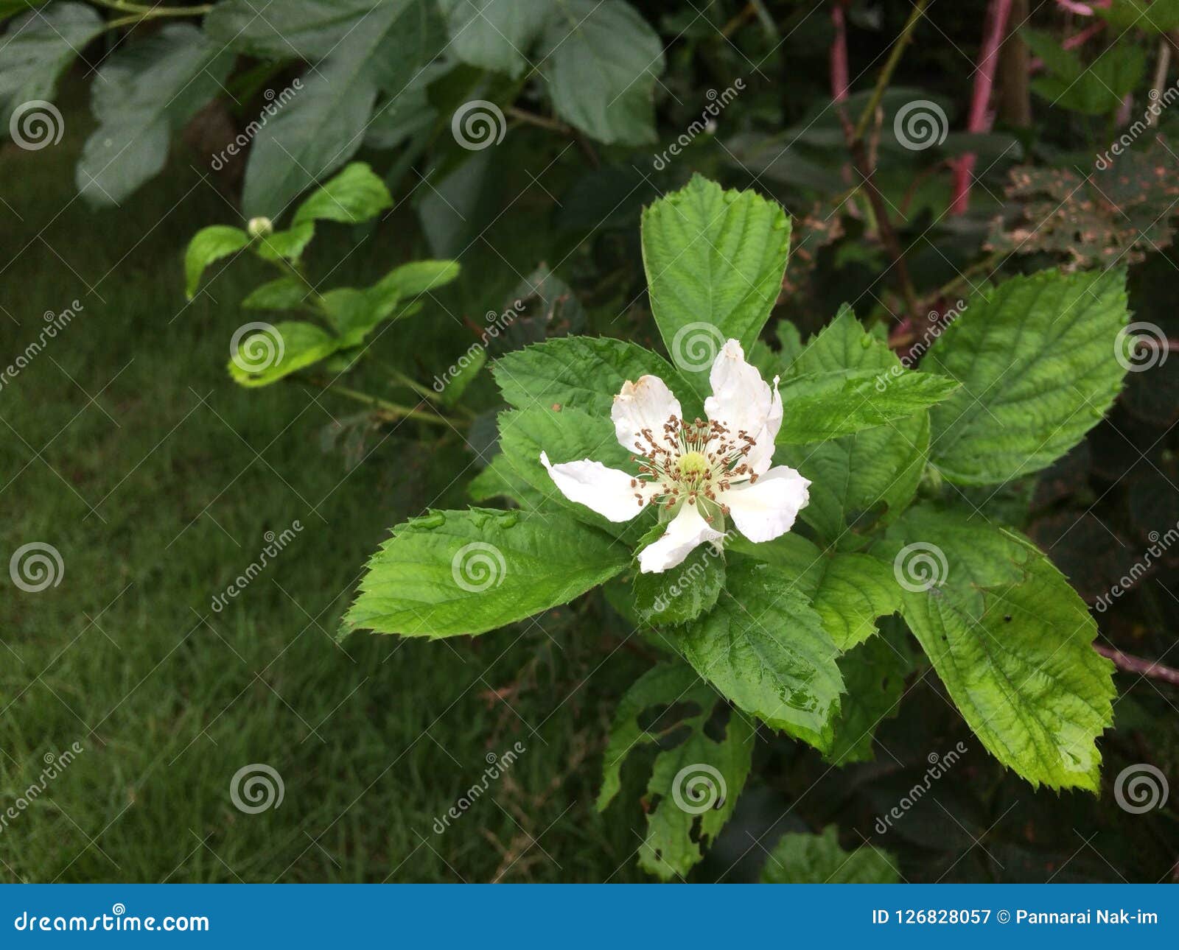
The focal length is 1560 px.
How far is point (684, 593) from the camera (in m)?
0.267
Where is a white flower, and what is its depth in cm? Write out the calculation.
Location: (693, 465)
Edges: (561, 493), (771, 445)
Size in the image = √((771 - 561)² + (493 - 445)²) = 215 px
Actual size ≈ 3.9 cm
Depth = focal length · actual size / size in the image = 1560 · 3.9 / 215 = 28.3 cm
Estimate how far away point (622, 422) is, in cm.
28.2
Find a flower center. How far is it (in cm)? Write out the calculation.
Location: (693, 463)
Edges: (639, 469), (748, 454)
Size in the image = √((748 - 639)² + (469 - 454)²) = 110 px
Actual size ≈ 2.0 cm
Depth = focal length · actual size / size in the image = 1560 · 2.0 / 110 = 28.4 cm
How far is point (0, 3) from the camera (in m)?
0.373
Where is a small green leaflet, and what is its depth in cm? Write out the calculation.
Location: (479, 572)
Edges: (357, 598), (623, 546)
Size in the image = √((623 - 357)² + (598 - 546)²) = 271 px
Actual size ≈ 4.7 cm
Depth = focal length · actual size / size in the image = 1560 · 4.7 / 271 = 27.1 cm
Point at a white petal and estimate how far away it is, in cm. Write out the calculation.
Location: (598, 487)
Edges: (540, 461), (642, 506)
Size in the image = √((642 - 540)² + (506 - 461)²) = 111 px
Actual size ≈ 2.0 cm
Depth = focal length · actual size / size in the image = 1560 · 2.0 / 111 = 28.1 cm
